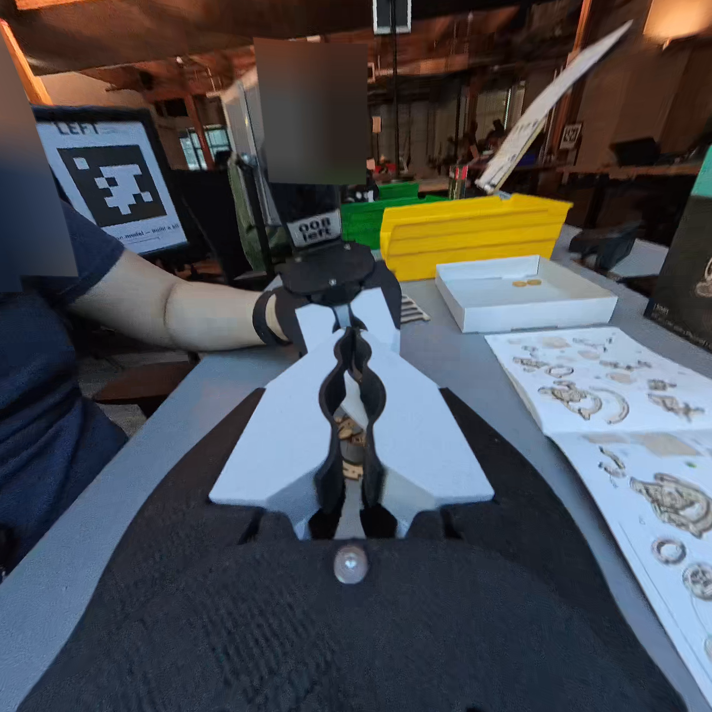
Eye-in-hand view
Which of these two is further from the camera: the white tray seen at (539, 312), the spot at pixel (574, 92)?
spot at pixel (574, 92)
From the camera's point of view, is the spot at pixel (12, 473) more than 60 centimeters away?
no
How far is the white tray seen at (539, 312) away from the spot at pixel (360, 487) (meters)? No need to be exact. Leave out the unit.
0.29
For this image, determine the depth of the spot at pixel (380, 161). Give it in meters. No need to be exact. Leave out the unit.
4.21
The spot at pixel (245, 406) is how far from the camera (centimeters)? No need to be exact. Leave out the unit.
9
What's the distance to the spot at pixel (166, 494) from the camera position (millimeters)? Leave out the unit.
65
